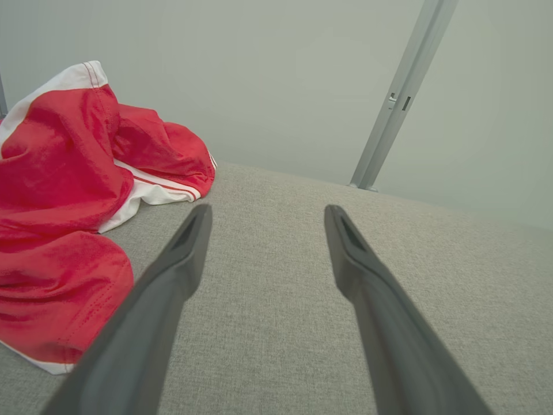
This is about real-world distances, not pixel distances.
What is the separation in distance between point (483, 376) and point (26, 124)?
1.508 ft

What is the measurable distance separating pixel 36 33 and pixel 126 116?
0.570 meters

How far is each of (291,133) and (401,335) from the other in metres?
0.716

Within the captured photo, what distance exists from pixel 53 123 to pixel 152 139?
94 millimetres

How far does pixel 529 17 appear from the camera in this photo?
0.618 m

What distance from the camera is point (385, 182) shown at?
844 millimetres

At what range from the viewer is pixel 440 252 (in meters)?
0.370

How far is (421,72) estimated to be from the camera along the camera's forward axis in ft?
2.234

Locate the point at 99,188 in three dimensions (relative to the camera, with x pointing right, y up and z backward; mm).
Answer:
(-170, 19, -259)

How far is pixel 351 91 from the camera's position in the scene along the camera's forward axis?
0.692 meters

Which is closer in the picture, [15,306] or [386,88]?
[15,306]

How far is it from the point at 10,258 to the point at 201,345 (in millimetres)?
140

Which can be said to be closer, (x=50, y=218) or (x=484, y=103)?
(x=50, y=218)

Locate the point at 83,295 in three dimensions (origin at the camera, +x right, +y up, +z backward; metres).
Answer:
(-0.125, -0.057, -0.174)

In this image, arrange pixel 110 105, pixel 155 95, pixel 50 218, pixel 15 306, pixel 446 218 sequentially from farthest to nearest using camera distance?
pixel 155 95
pixel 446 218
pixel 110 105
pixel 50 218
pixel 15 306

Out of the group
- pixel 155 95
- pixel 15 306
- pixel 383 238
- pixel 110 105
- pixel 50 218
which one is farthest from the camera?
pixel 155 95

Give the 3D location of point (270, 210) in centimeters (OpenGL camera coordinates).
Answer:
(-0.8, -0.3, -36.0)

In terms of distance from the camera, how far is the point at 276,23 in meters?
0.607

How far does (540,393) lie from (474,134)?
27.84 inches

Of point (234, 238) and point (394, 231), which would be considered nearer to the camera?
point (234, 238)

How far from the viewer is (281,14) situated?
0.598 m

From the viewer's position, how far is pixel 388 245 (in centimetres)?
35.4

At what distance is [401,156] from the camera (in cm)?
80.0
